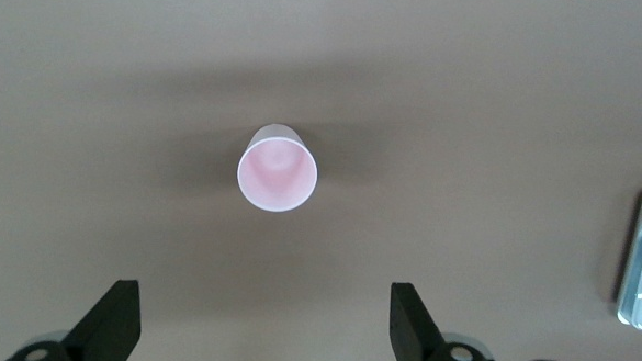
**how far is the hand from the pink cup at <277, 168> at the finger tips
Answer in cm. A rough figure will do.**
Estimated at 32 centimeters.

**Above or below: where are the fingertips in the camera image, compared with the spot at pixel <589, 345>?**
In the camera image, the fingertips are above the spot at pixel <589, 345>.

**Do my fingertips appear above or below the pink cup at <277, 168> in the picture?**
The fingertips appear below the pink cup at <277, 168> in the picture.

